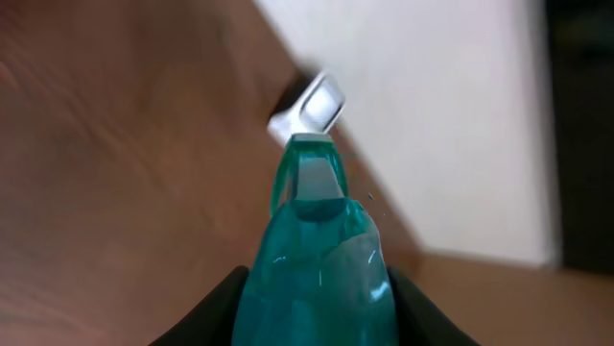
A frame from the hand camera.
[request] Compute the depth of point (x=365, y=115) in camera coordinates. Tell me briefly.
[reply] About 666 mm from the camera.
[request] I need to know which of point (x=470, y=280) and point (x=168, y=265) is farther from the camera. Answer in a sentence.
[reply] I'd go with point (x=470, y=280).
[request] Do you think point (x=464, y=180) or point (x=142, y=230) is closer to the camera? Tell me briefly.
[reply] Point (x=142, y=230), by the look of it.
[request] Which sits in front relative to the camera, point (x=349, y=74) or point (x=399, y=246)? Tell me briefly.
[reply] Point (x=349, y=74), it seems.
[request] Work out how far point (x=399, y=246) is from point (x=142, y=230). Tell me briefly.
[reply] roughly 773 mm
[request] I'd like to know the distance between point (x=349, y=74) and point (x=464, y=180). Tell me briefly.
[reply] About 372 mm.
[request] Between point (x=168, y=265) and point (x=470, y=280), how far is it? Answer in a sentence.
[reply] That's roughly 907 mm.
